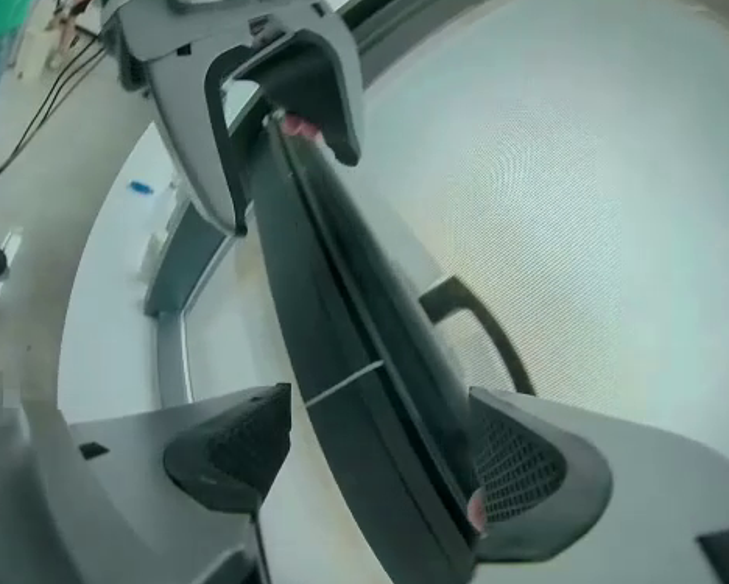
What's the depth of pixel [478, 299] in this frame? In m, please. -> 0.160 meters.
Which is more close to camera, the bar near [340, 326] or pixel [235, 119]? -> The bar near [340, 326].
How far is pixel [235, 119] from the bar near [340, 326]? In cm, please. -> 44.4 centimeters.
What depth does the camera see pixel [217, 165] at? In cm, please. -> 8.5 centimeters.
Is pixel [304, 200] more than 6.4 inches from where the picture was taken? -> Yep.
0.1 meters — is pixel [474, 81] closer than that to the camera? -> Nope.
